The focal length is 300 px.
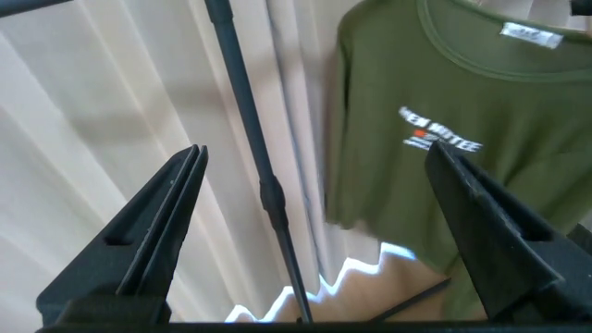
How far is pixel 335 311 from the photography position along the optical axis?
105.0cm

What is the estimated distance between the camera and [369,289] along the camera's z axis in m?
1.079
